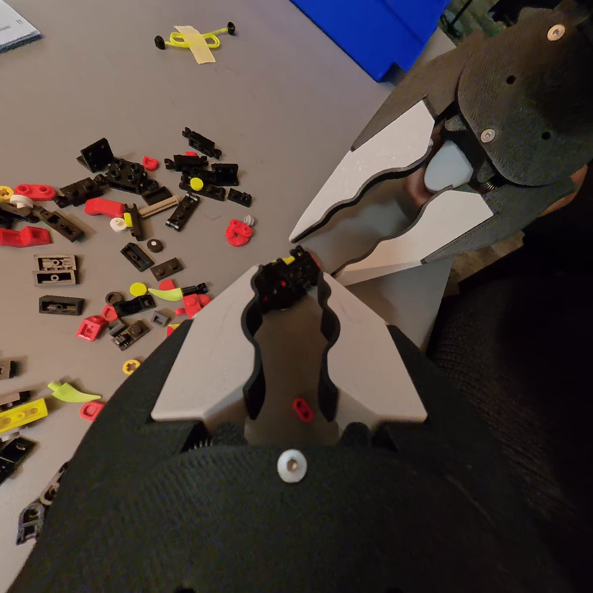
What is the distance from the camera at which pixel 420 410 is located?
0.212 ft

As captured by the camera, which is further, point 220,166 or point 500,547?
point 220,166

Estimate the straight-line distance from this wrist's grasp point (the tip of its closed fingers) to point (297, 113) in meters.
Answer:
0.17

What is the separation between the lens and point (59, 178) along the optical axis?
0.14 m

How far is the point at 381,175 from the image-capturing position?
0.14 metres

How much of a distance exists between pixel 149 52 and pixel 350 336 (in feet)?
0.81

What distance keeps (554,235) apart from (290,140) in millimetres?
270

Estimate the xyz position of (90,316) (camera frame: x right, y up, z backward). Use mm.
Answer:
(-108, -10, -131)

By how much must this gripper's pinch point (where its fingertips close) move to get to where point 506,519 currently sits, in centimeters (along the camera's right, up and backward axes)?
(3.9, -5.6, 10.6)

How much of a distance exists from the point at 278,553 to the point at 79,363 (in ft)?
0.45

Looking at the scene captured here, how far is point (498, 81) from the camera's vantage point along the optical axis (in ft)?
0.38

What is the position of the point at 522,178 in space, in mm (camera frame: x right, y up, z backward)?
(108, 56, -119)

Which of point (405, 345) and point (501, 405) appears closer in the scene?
point (405, 345)

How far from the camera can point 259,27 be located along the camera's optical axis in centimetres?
23.1

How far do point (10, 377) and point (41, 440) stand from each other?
1.25 inches

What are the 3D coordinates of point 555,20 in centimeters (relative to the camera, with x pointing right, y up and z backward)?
(11.0, 11.7, -10.6)

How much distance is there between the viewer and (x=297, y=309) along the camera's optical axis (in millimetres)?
177

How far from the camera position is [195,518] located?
4.3 centimetres

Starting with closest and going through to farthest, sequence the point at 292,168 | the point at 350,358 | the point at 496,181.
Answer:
the point at 350,358 → the point at 496,181 → the point at 292,168

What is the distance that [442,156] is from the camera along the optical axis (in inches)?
5.77

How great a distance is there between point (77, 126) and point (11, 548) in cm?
21.2

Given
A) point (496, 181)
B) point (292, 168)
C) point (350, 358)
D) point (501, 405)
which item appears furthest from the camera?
point (292, 168)

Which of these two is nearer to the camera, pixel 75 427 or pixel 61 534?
pixel 61 534

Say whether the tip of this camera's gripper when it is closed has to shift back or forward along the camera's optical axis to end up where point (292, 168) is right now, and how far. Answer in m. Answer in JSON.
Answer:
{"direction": "forward", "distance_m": 0.054}

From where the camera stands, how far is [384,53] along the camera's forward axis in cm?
25.7

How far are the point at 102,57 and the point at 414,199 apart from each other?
0.781 ft

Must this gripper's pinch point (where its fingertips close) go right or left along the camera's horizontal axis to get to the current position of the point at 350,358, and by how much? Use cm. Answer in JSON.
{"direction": "right", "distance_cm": 1.7}
